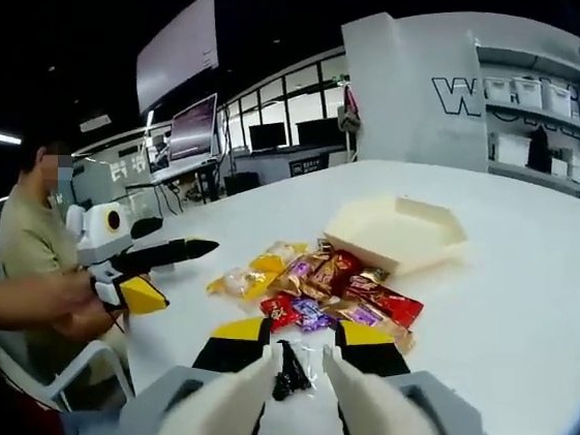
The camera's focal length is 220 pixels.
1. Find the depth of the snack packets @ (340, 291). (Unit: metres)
0.207
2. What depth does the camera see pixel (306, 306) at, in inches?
7.7
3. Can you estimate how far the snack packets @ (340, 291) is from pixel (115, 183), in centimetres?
602.0
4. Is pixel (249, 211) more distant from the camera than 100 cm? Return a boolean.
false
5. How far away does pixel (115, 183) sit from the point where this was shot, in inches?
163.3
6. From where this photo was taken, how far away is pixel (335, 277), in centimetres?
22.6
